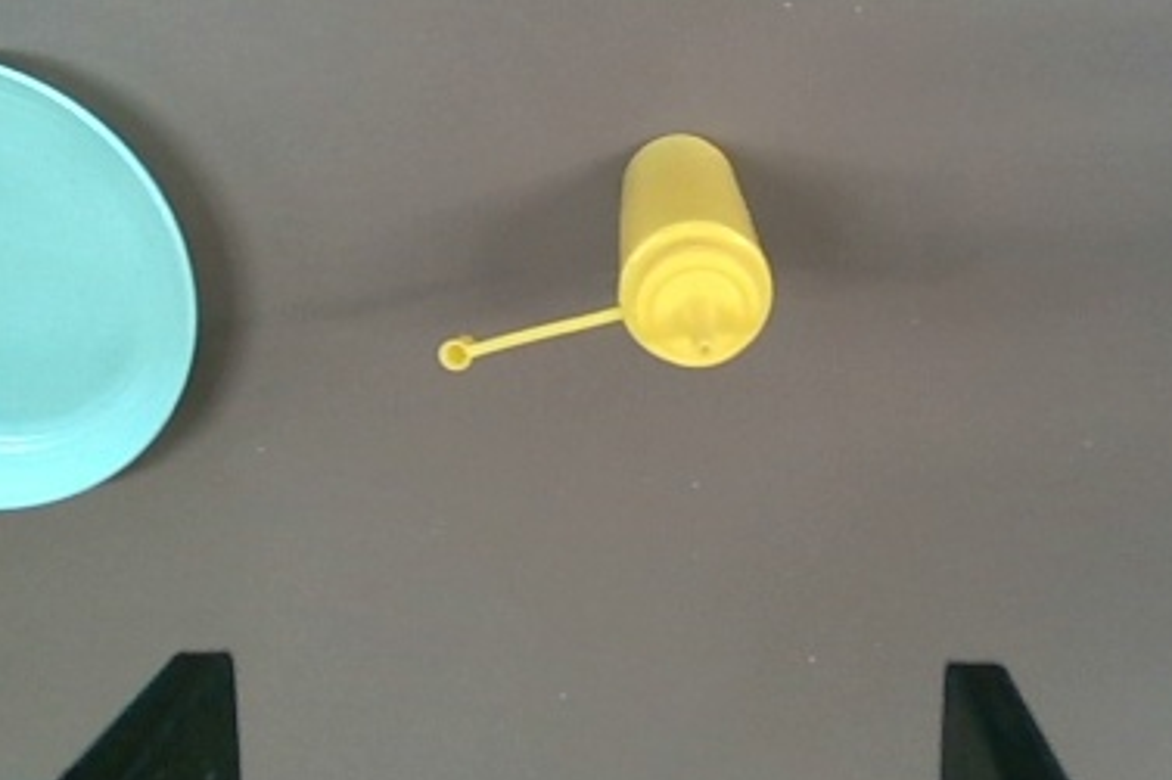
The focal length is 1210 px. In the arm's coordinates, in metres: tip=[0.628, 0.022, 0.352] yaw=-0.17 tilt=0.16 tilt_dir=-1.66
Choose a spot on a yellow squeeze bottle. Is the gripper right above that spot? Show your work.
Yellow squeeze bottle: at (694, 290)
Where the gripper would land: (628, 242)
Gap right in the picture ≈ 0.021 m
Gap up in the picture ≈ -0.008 m
Picture right, in the arm's axes = (cos(yaw), sin(yaw)) = (cos(-0.17), sin(-0.17)) = (0.986, -0.169)
Picture up, in the arm's axes = (-sin(yaw), cos(yaw)) = (0.169, 0.986)
Move = gap right × picture right + gap up × picture up = 0.021 × (0.986, -0.169) + (-0.008) × (0.169, 0.986) = (0.019, -0.011) m
Goal = tip + move = (0.628, 0.022) + (0.019, -0.011) = (0.647, 0.011) m
Distance to move = √(0.019² + (-0.011)²) = 0.022 m
Lined up (within 0.02 m)? 0.022 ≥ 0.02, so no
